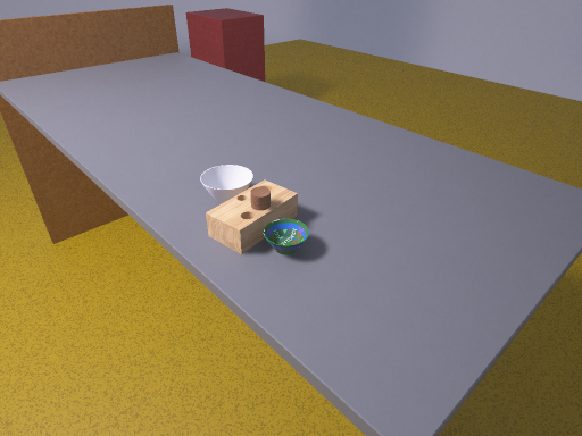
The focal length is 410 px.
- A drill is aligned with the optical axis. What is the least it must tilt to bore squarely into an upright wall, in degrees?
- about 34 deg
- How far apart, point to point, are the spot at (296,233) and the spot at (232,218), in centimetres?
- about 12.7cm
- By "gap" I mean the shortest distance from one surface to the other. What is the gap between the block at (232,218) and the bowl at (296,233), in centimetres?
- about 0.9cm
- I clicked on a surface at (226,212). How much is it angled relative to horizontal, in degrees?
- about 0 deg
